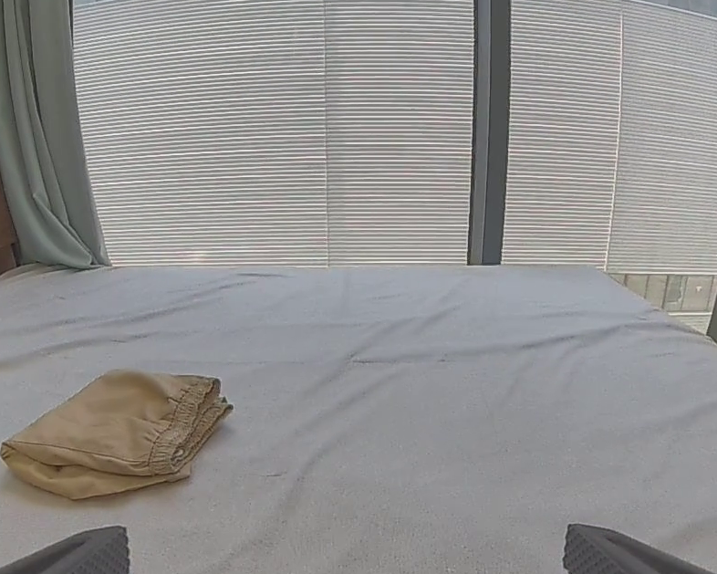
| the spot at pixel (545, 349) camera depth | 0.9 metres. |
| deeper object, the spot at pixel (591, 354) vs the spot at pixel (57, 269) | The spot at pixel (57, 269). |
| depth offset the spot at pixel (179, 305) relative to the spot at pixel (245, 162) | -0.4 metres. |
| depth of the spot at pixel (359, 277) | 1.3 metres. |
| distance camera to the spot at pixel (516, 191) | 1.5 metres. |
